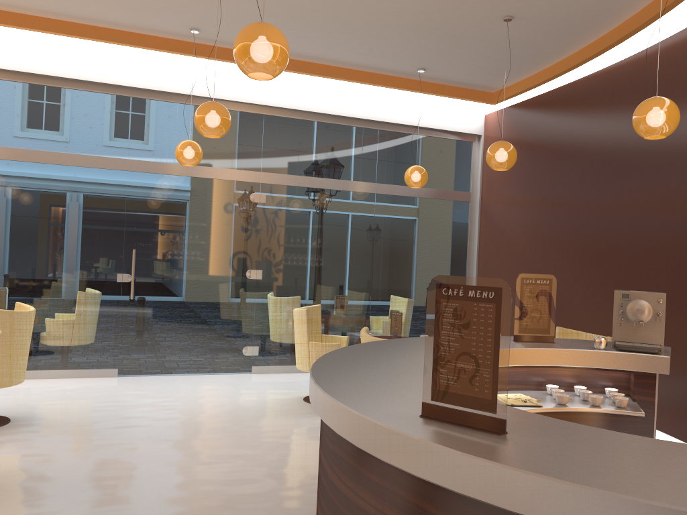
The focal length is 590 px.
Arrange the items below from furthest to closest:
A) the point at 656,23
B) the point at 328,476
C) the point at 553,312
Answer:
1. the point at 656,23
2. the point at 553,312
3. the point at 328,476

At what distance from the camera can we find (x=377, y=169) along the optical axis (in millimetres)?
8358

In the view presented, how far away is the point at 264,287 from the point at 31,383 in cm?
290

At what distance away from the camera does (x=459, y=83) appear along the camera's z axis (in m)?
8.03

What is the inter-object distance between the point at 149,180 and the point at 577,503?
6.86 metres

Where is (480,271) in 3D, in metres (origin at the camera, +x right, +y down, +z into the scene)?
(2.02, 0.21, 8.79)

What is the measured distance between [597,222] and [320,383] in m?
5.36

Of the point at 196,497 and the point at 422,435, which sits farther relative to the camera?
the point at 196,497

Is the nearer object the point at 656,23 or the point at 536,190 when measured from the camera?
the point at 656,23

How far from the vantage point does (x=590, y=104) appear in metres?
6.78

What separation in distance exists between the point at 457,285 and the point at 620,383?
2339 mm

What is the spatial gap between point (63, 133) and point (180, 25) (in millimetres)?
1917

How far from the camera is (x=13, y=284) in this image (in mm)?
6790

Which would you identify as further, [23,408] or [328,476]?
[23,408]

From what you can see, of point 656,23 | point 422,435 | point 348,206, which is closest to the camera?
point 422,435

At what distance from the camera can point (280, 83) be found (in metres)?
7.77

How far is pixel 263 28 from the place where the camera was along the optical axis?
120 inches

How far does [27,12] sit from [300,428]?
516 centimetres

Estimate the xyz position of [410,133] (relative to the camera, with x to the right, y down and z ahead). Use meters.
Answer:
(0.96, -1.78, 8.52)

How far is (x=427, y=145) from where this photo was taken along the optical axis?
863 centimetres

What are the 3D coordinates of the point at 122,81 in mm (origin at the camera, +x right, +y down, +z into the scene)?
(-2634, -2098, 7089)

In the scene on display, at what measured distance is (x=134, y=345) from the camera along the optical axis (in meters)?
7.26

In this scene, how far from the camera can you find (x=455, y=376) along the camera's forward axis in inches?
66.2
